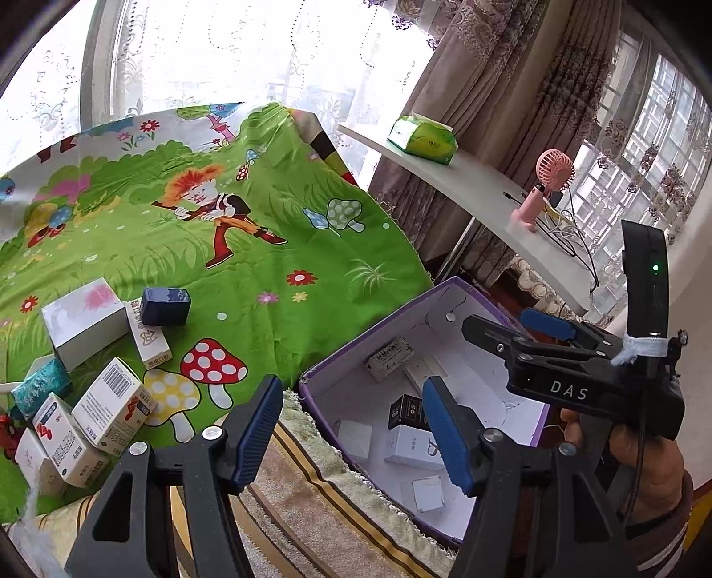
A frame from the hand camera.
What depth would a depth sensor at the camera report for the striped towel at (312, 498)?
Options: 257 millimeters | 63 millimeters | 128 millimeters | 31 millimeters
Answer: 128 millimeters
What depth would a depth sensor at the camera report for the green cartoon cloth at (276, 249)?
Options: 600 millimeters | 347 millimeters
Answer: 347 millimeters
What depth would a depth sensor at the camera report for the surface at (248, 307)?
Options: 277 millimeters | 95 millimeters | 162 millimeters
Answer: 277 millimeters
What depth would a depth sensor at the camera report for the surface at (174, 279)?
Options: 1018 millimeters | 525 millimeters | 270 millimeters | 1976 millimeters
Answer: 270 millimeters
